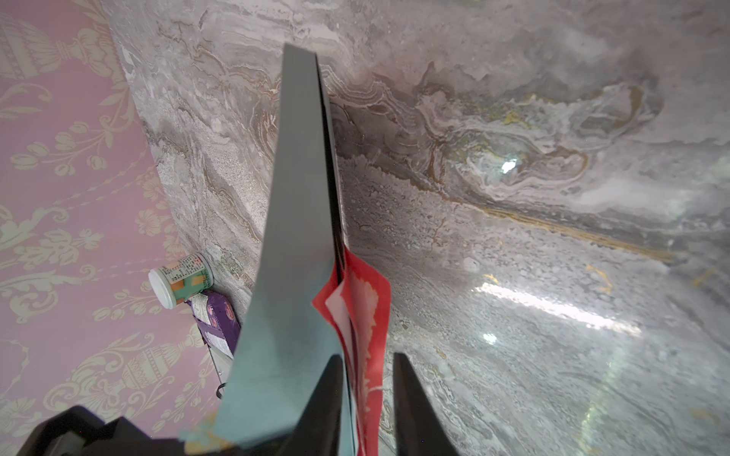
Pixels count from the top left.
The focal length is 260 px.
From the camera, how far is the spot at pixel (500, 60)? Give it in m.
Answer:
0.126m.
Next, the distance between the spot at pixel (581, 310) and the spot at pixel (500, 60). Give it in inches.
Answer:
5.1in.
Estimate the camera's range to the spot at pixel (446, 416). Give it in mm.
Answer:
225mm.
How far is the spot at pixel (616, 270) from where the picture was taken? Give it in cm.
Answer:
12.5cm.
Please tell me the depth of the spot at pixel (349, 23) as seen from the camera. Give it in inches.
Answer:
6.5in.
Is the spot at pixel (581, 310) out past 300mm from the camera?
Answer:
Nope.
